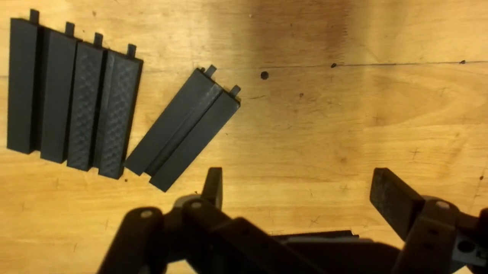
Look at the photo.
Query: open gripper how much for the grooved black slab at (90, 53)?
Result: approximately 1.1 in
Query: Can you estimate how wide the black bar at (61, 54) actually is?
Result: approximately 1.1 in
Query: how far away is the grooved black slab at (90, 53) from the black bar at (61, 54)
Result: approximately 1.2 in
